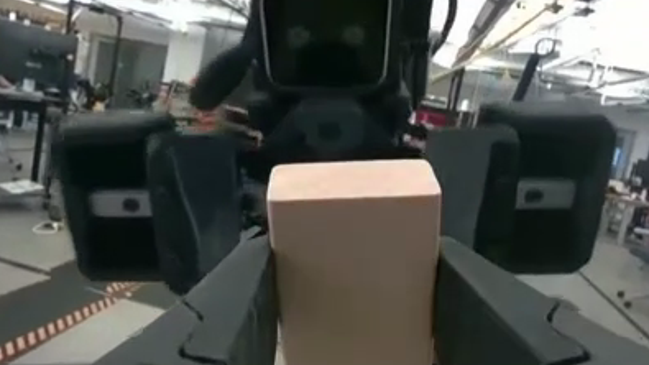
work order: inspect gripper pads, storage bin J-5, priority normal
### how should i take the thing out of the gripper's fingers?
hold it steady from above before opening the fingers, so it doesn't drop to the floor.

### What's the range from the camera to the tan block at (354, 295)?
Estimated at 0.10 meters.

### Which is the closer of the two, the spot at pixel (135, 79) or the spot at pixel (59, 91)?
Pretty sure it's the spot at pixel (59, 91).

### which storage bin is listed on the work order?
bin J-5

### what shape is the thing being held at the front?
it's a rectangular box shape with flat faces and straight edges.

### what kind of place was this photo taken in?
it looks like an indoor lab or workshop with desks and equipment around.

